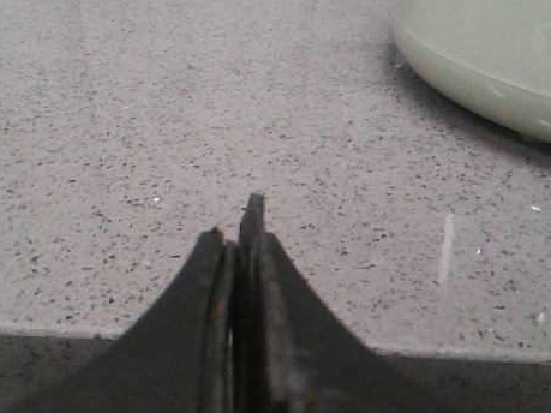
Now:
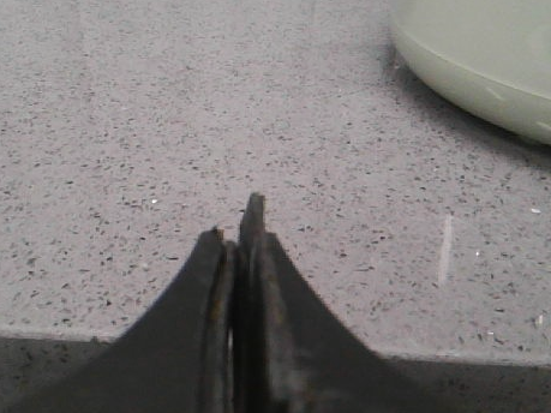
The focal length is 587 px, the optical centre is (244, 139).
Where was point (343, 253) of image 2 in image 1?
[345, 251]
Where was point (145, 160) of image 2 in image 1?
[147, 158]
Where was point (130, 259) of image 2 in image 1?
[132, 257]
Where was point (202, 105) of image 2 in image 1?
[203, 104]
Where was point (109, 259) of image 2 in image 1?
[112, 257]
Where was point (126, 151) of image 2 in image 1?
[128, 150]
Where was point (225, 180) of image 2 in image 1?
[226, 179]
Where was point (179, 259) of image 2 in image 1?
[181, 258]
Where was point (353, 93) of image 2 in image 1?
[354, 91]
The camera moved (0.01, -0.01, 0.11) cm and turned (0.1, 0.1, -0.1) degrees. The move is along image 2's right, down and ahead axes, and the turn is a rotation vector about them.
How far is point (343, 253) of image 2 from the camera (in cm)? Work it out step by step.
Same point in image 1: (345, 251)
Lens distortion: small
With the camera's turn undone = (345, 251) rotated by (-0.1, -0.1, 0.1) degrees = (344, 252)
Parallax in x = 344 - 343 = 1 px, too small to triangulate
Estimated depth: about 21.8 cm
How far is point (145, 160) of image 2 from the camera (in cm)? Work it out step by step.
Same point in image 1: (147, 158)
Lens distortion: small
With the camera's turn undone = (147, 158) rotated by (-0.1, -0.1, 0.1) degrees = (146, 159)
Parallax in x = 146 - 145 = 1 px, too small to triangulate
Estimated depth: about 27.1 cm
